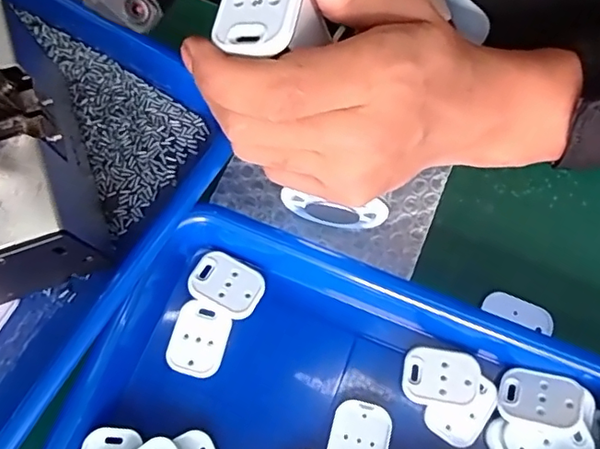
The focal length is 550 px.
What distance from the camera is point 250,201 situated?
1.050 ft

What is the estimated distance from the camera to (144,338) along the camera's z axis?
0.971ft

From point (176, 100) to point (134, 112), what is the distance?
0.026m

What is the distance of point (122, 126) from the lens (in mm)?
328

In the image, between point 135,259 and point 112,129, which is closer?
point 135,259

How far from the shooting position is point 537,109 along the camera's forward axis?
0.251 metres

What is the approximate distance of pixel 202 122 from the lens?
1.082 feet

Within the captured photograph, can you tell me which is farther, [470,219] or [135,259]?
[470,219]

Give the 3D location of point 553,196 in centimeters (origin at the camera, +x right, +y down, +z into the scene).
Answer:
(15.3, -1.7, 33.0)

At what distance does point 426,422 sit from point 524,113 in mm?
165

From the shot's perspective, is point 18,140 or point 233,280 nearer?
point 18,140

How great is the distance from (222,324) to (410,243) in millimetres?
115

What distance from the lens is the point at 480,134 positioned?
252 mm

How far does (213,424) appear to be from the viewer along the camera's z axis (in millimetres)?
288

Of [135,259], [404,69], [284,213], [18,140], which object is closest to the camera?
[404,69]

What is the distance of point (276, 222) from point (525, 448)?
17.6 centimetres

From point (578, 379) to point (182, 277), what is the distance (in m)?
0.217

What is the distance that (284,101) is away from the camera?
0.599 ft

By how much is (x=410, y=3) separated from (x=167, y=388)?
223mm

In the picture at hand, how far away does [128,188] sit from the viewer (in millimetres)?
320

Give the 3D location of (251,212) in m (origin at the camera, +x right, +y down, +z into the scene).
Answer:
(-0.028, -0.007, 0.319)

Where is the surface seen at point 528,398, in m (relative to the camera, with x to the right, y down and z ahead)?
(0.117, 0.090, 0.281)

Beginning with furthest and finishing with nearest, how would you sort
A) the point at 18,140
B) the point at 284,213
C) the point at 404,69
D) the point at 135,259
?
the point at 284,213 → the point at 135,259 → the point at 18,140 → the point at 404,69
